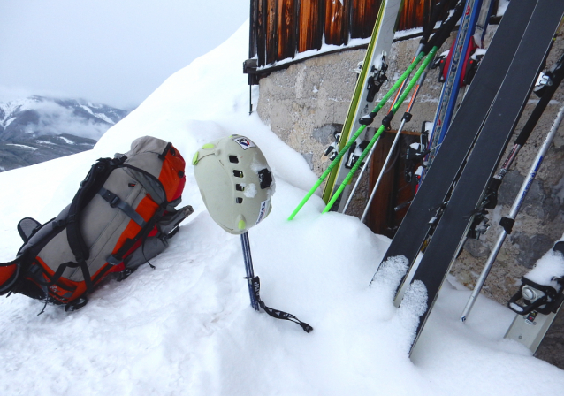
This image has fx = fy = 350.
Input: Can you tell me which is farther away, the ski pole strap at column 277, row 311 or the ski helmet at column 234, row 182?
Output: The ski pole strap, it's more distant.
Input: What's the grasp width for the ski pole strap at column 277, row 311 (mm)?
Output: It's about 21 mm across.
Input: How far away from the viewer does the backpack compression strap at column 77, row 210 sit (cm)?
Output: About 112.3 cm.
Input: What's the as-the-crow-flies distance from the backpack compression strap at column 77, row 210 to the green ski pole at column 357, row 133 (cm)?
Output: The distance is about 100.1 cm.
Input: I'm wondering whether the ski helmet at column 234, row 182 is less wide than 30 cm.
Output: yes
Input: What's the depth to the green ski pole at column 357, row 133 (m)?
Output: That's 1.311 m.
